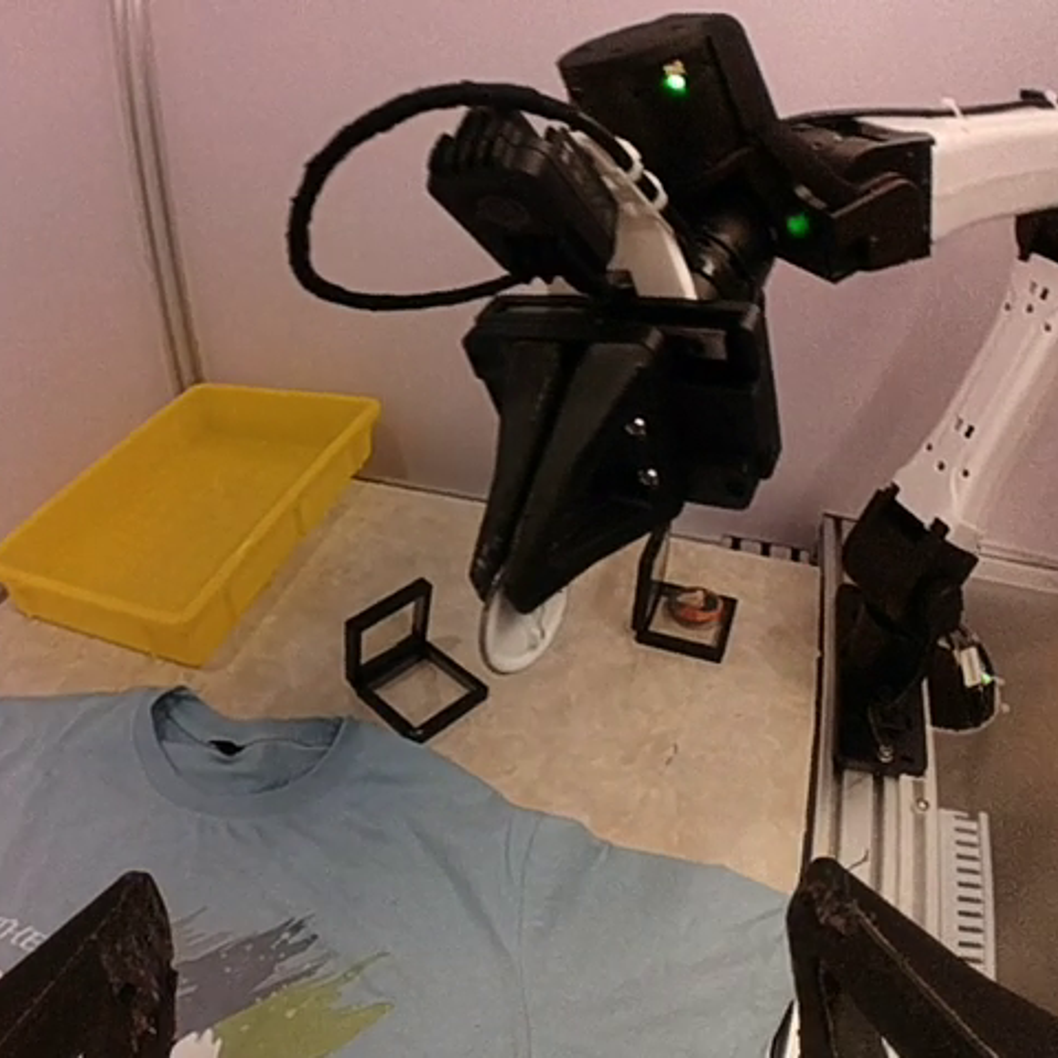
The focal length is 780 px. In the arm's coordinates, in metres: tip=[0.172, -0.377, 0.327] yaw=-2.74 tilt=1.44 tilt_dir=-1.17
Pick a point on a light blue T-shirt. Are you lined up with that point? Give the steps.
Light blue T-shirt: pixel (369, 904)
Going straight down, the gripper lands: below the picture
Error right in the picture ≈ -0.068 m
Error up in the picture ≈ 0.171 m
Picture right, in the arm's axes = (cos(yaw), sin(yaw)) = (cos(-2.74), sin(-2.74)) = (-0.920, -0.391)
Picture up, in the arm's axes = (-sin(yaw), cos(yaw)) = (0.391, -0.920)
Move = error right × picture right + error up × picture up = -0.068 × (-0.920, -0.391) + 0.171 × (0.391, -0.920) = (0.129, -0.131) m
New position = tip + move = (0.172, -0.377) + (0.129, -0.131) = (0.301, -0.508) m
Distance to move = √(0.129² + (-0.131)²) = 0.184 m
Lined up (within 0.02 m)? 0.184 ≥ 0.02, so no
